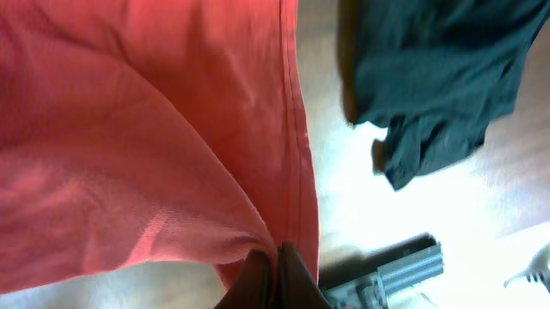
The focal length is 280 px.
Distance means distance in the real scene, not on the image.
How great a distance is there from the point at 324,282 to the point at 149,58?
371mm

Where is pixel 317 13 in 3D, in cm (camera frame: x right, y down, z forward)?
(4.8, -14.9, 29.4)

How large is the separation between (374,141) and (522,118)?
212mm

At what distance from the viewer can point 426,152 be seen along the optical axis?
13.28 inches

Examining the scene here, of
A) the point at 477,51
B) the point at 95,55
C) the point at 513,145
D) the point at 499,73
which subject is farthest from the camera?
the point at 513,145

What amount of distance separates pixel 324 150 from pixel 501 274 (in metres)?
0.40

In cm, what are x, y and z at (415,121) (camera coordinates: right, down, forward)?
(16.6, -3.8, 32.2)

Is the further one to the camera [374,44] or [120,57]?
[374,44]

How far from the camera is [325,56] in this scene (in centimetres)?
30.9

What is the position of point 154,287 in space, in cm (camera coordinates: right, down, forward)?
(-15.9, 18.0, 37.1)

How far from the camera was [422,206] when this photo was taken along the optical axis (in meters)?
0.39

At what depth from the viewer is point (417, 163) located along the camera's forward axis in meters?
0.34

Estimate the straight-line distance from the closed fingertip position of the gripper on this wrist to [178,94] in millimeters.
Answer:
193

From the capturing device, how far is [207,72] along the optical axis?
0.802 feet

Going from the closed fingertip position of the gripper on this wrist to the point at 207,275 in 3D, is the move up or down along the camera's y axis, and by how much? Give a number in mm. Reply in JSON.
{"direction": "down", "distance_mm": 130}

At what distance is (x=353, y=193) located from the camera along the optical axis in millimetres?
370

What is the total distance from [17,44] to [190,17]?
0.14 metres

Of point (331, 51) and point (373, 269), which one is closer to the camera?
point (331, 51)

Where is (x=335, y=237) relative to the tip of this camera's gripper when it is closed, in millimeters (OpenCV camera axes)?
(88, 82, 293)

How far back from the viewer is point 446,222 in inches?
16.09

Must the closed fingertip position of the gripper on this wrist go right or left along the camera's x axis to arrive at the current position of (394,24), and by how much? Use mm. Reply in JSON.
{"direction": "right", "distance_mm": 119}

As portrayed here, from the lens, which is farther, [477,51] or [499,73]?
[499,73]

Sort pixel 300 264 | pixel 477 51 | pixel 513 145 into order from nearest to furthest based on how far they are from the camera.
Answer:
pixel 300 264 < pixel 477 51 < pixel 513 145

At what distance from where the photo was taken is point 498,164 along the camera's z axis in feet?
1.28

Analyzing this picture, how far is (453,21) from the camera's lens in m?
0.27

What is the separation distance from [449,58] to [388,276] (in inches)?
11.57

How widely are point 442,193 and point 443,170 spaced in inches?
1.43
